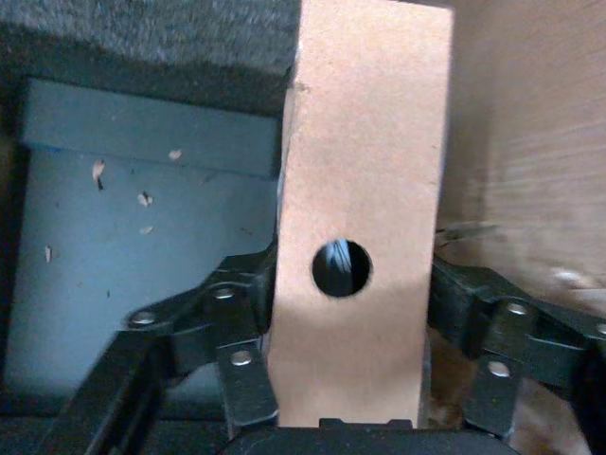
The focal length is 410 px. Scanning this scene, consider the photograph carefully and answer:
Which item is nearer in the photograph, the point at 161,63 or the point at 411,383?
the point at 411,383

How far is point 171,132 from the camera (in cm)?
27.4

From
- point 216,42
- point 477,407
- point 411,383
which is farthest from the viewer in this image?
point 216,42

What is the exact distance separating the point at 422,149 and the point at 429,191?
1.4 cm

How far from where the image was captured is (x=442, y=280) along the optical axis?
5.04 inches

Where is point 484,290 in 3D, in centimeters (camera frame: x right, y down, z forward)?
(5.2, 1.8, 11.6)

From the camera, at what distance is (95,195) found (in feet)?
0.953

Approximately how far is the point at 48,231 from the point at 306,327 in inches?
9.29

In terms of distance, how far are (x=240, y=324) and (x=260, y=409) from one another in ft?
0.092

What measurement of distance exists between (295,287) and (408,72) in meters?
0.078

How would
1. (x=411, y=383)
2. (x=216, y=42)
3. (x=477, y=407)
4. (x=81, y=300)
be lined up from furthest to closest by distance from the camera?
1. (x=81, y=300)
2. (x=216, y=42)
3. (x=411, y=383)
4. (x=477, y=407)

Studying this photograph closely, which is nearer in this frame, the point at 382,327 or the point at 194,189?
the point at 382,327

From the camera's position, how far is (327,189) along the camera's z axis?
0.433ft

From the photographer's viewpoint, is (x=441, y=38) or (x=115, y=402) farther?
(x=441, y=38)

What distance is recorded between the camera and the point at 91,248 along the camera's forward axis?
0.958 feet

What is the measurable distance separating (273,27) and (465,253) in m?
0.145

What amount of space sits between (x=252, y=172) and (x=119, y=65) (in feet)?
0.329

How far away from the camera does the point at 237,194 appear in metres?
0.307

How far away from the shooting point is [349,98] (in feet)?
0.436

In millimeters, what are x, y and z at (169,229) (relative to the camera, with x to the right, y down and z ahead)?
(-96, 2, 300)

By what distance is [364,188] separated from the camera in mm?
132

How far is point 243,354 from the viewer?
9.2cm

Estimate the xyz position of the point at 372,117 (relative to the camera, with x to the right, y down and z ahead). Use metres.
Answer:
(0.023, -0.036, 0.133)
